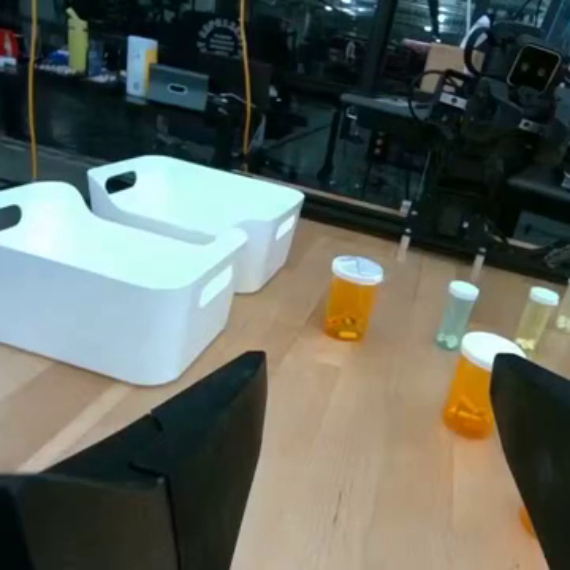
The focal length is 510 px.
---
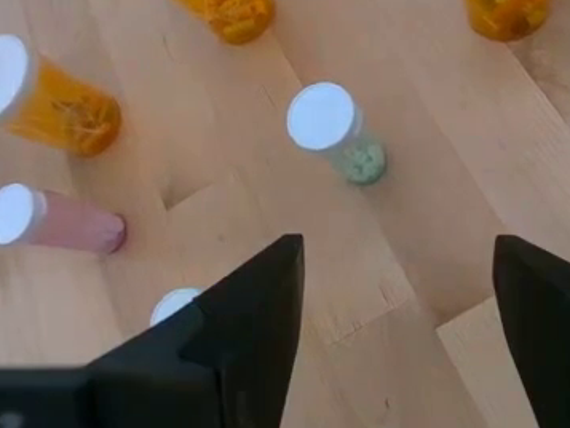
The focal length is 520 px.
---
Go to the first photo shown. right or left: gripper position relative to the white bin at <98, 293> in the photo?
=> right
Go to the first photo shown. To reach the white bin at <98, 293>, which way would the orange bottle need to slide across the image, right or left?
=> left
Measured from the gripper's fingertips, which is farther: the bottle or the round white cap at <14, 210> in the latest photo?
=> round white cap
